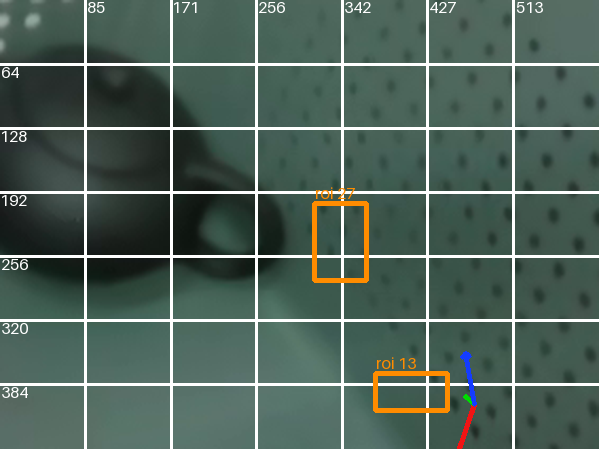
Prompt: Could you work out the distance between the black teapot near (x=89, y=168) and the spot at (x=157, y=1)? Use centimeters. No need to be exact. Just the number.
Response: 6

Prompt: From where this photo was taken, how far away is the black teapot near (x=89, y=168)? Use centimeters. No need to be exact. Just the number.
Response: 37

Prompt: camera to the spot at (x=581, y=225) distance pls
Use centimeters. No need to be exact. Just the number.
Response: 31

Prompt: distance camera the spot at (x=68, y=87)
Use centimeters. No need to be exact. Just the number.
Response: 38

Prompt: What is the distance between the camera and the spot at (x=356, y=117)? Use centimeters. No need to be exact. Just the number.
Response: 36

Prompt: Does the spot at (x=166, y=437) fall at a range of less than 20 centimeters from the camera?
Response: no

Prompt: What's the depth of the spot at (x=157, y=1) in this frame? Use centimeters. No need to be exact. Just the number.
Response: 39

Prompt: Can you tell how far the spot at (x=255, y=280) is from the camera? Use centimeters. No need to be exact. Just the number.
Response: 41

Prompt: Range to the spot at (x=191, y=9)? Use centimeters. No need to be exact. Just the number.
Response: 39

